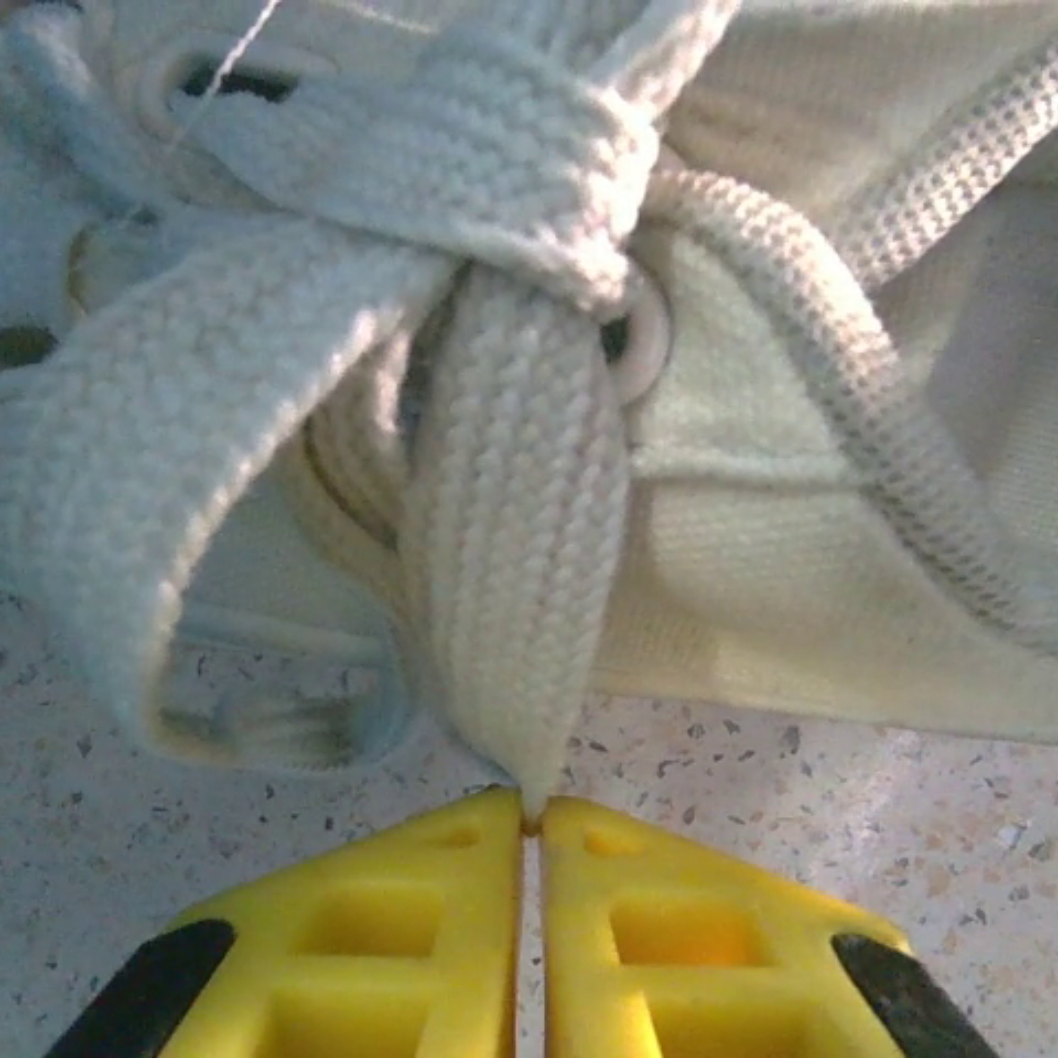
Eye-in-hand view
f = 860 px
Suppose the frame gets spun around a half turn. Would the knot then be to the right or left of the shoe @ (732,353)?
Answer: Right
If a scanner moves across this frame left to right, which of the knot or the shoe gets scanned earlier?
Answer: The knot
